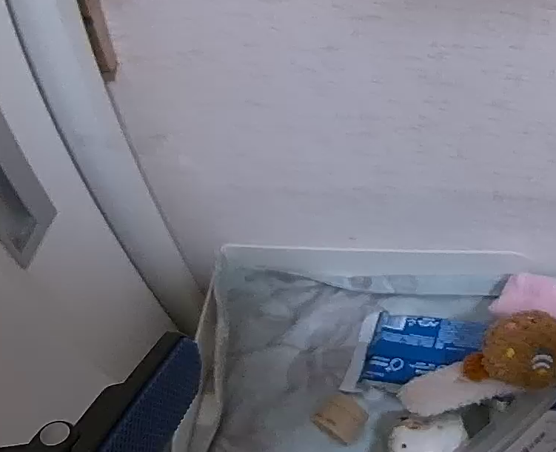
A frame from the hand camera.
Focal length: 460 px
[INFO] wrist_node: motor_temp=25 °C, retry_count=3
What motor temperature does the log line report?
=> 25 °C
Estimate the camera's range to the spot at (286,198).
=> 35.7cm.
Which is closer to the camera if you compare the spot at (459,234) and the spot at (141,7)?
=> The spot at (141,7), I think.
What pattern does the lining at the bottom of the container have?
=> Grey and white marble-like mottling
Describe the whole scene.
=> A pale, open-topped container sits against a light wall, with a white panel to the left. Inside it are several small items near the right side, including a packet, something fuzzy and a small tan piece. A dark gripper part shows at the lower left.
From this vantage point, how far off is the blue packet at (420,352)?
=> 33.5cm or so.
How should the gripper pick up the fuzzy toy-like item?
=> Grip its soft body gently
